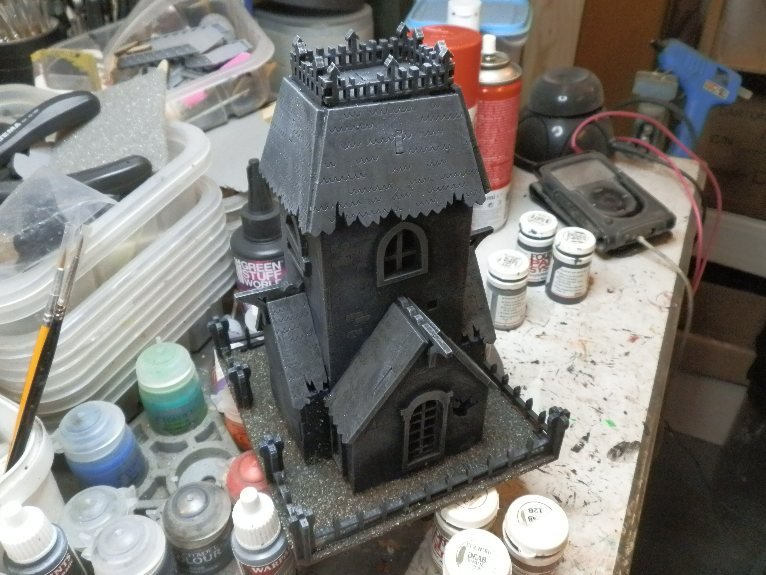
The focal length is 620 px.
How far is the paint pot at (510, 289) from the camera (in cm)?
44.2
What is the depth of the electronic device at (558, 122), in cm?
61.4
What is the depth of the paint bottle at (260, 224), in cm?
40.8
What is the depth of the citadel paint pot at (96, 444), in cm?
32.8
